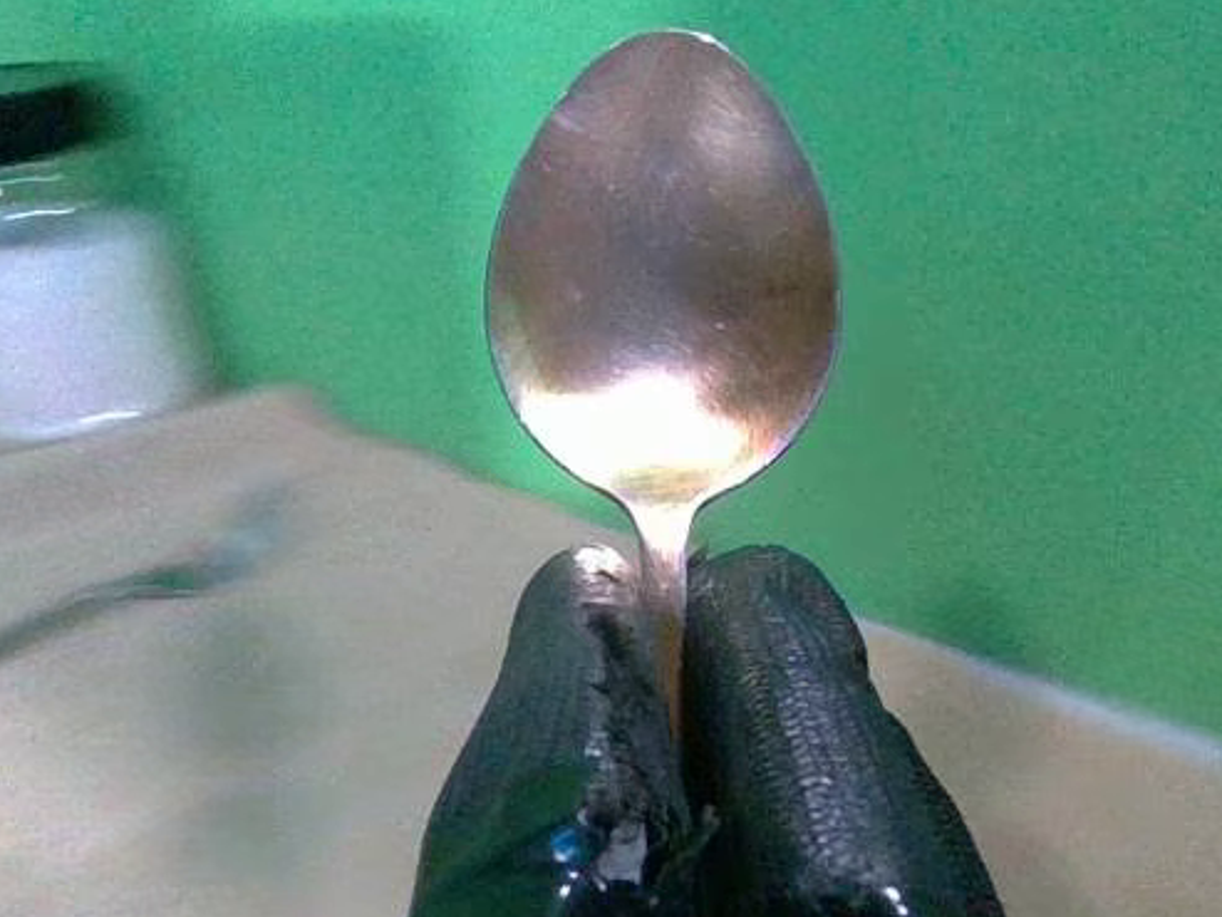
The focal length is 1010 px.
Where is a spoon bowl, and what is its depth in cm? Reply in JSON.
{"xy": [658, 271], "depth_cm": 11.0}
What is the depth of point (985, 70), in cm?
22.7
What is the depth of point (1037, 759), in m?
0.284
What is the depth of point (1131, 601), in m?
0.266
